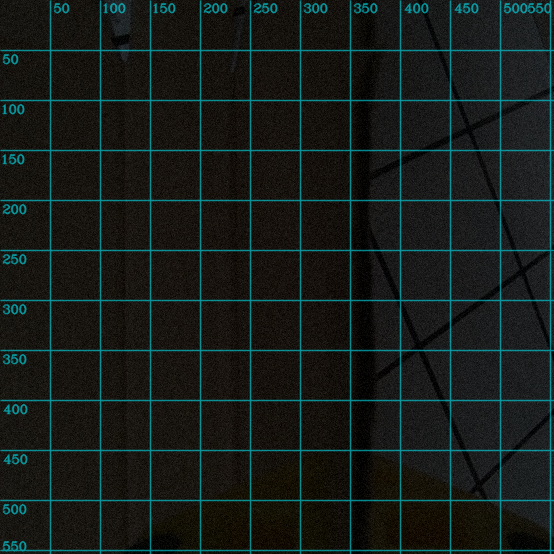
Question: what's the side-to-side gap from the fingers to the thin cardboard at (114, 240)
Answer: 9.4 centimeters to the left

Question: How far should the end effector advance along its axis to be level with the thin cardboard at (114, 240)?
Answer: roughly 13.2 centimeters

